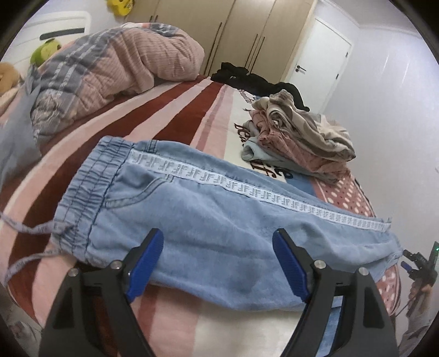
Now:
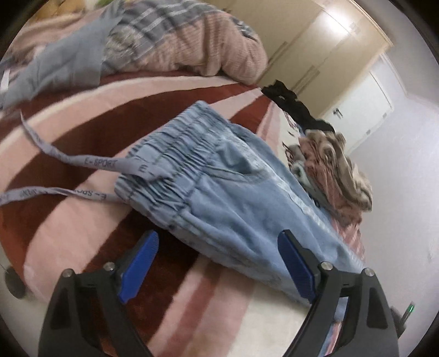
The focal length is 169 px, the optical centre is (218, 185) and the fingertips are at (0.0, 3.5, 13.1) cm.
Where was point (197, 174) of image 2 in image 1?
[94, 213]
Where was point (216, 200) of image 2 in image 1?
[109, 230]
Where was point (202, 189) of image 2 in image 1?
[98, 225]
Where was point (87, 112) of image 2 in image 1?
[38, 185]
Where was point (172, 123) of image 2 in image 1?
[76, 176]
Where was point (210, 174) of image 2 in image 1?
[107, 207]
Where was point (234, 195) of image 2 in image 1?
[124, 219]
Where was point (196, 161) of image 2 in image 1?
[94, 201]
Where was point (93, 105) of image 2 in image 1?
[41, 177]
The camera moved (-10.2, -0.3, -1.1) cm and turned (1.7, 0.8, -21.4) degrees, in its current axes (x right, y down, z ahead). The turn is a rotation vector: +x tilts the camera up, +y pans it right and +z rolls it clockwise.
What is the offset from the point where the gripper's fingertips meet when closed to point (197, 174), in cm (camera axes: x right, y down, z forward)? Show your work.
In image 1: (94, 213)
Lens distortion: too large to triangulate
Depth by eye ≈ 14.2 cm
Right of the camera = (x − centre x) × depth / focal length = (197 − 218) × 14.2 / 169 = -1.8 cm
Down from the camera = (y − centre y) × depth / focal length = (174 − 185) × 14.2 / 169 = -0.9 cm
From the fingertips = (right, down, depth) − fingertips = (-1.8, -0.9, 14.2) − (0.0, 3.5, 13.1) = (-1.8, -4.4, 1.1) cm
Between the fingers? no
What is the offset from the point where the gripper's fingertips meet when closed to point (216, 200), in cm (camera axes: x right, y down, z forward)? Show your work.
In image 1: (109, 230)
Lens distortion: too large to triangulate
Depth by eye ≈ 13.6 cm
Right of the camera = (x − centre x) × depth / focal length = (216 − 218) × 13.6 / 169 = -0.2 cm
Down from the camera = (y − centre y) × depth / focal length = (200 − 185) × 13.6 / 169 = 1.2 cm
From the fingertips = (right, down, depth) − fingertips = (-0.2, 1.2, 13.6) − (0.0, 3.5, 13.1) = (-0.2, -2.3, 0.5) cm
Between the fingers? no
